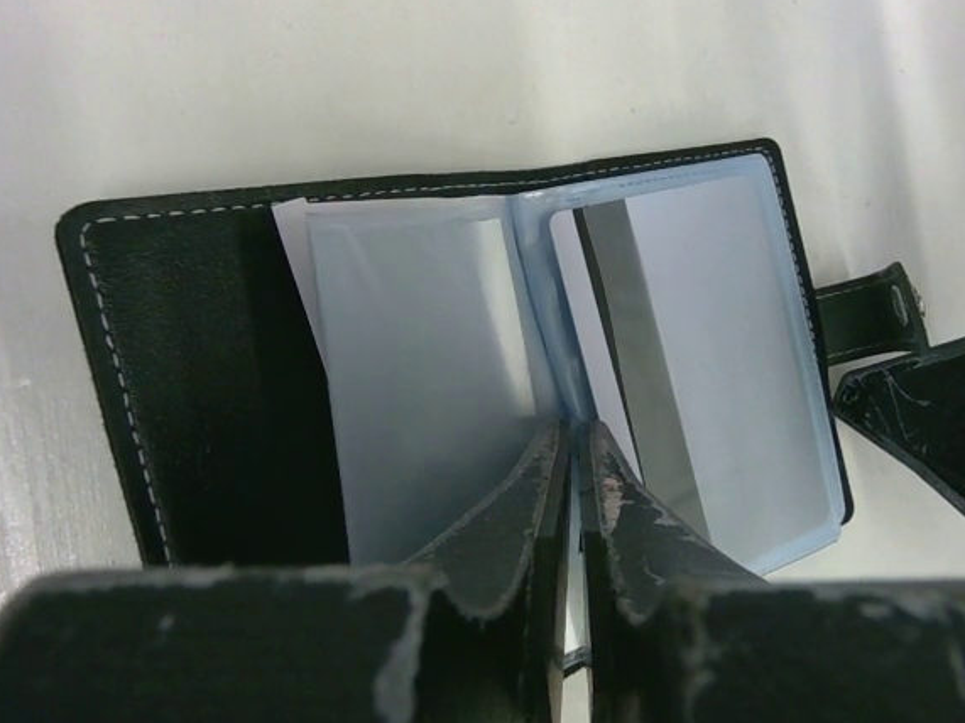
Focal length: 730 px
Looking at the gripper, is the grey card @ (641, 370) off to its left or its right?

right

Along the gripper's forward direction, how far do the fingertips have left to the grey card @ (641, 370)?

14 mm

